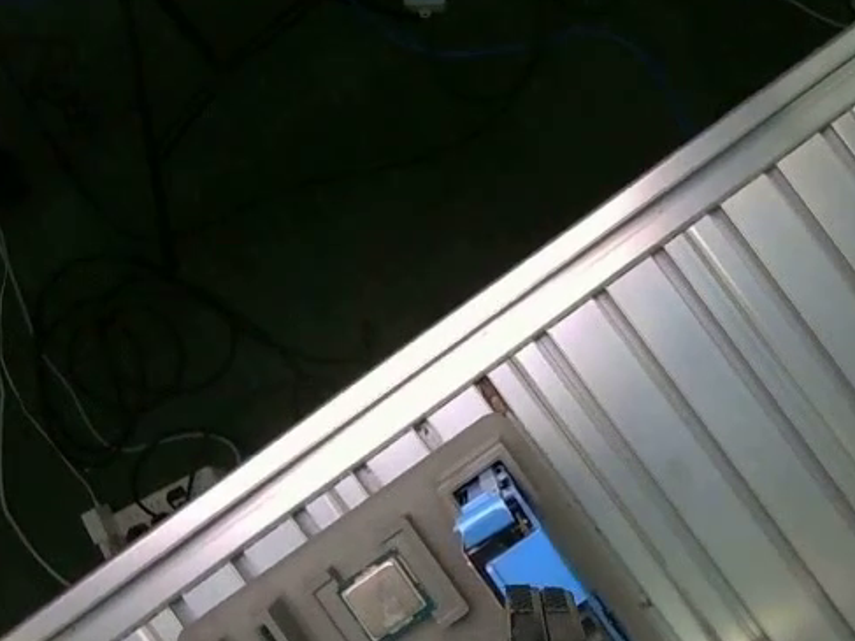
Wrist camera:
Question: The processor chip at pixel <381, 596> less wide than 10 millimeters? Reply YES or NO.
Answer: NO

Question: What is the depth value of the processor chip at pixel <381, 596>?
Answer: 34.6 centimeters

